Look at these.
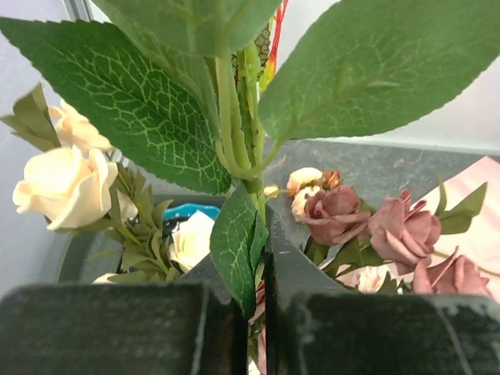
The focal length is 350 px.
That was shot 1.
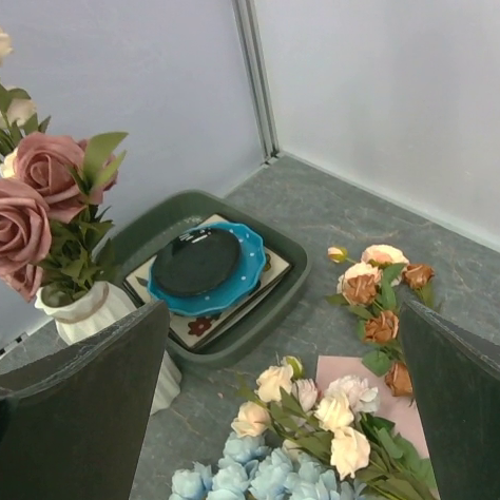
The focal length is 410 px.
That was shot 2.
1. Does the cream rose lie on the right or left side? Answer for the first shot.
left
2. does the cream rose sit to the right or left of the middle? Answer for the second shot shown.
right
